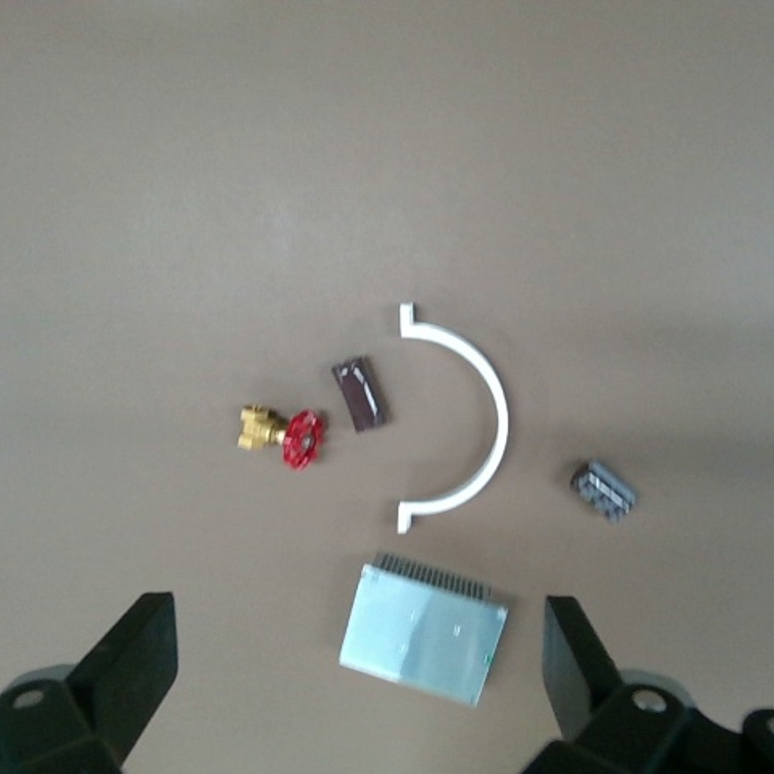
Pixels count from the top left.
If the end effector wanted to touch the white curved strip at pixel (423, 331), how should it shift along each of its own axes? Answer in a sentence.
The white curved strip at pixel (423, 331) is 0.030 meters to the right, 0.083 meters up and 0.370 meters forward.
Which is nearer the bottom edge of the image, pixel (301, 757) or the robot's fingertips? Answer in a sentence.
Pixel (301, 757) is nearer the bottom of the image than the robot's fingertips.
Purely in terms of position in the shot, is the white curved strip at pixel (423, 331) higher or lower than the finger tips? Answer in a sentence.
In the shot, the white curved strip at pixel (423, 331) appears higher than the finger tips.
